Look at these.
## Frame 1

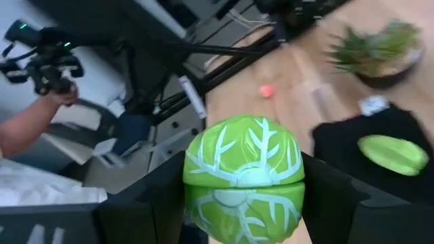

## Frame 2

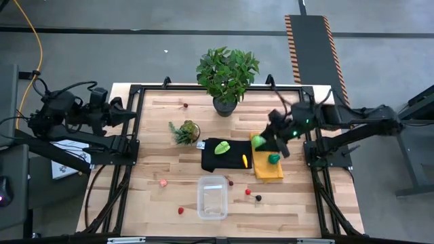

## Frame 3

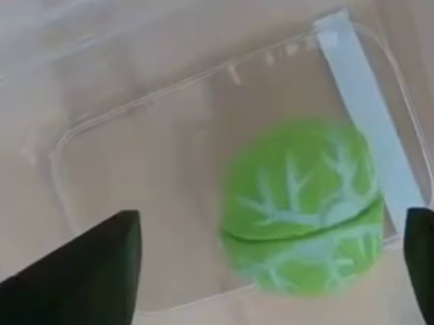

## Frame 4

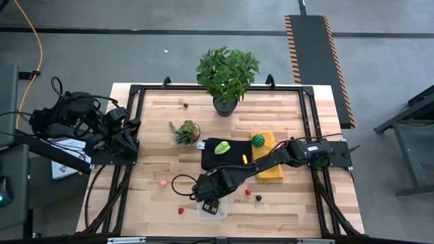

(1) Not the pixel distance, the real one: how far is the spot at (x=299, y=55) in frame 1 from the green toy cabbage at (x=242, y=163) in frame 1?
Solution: Around 581 mm.
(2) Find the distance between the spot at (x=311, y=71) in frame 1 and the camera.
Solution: Around 535 mm.
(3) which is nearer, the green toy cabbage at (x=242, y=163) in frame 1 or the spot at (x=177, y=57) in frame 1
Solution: The green toy cabbage at (x=242, y=163) in frame 1.
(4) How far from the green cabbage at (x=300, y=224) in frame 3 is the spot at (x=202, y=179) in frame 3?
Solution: Around 48 mm.
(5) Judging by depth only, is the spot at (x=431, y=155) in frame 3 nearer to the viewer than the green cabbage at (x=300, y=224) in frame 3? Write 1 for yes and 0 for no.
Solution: 0
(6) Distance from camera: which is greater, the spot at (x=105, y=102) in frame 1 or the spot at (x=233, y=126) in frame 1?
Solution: The spot at (x=105, y=102) in frame 1.
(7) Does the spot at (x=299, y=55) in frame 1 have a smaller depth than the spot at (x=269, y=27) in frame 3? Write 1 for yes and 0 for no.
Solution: 0
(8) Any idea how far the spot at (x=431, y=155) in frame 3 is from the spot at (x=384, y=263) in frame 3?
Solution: Around 41 mm.
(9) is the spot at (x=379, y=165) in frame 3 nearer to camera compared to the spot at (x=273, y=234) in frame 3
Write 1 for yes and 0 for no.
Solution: 0
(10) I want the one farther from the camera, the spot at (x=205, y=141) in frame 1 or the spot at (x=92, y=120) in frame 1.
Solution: The spot at (x=92, y=120) in frame 1.
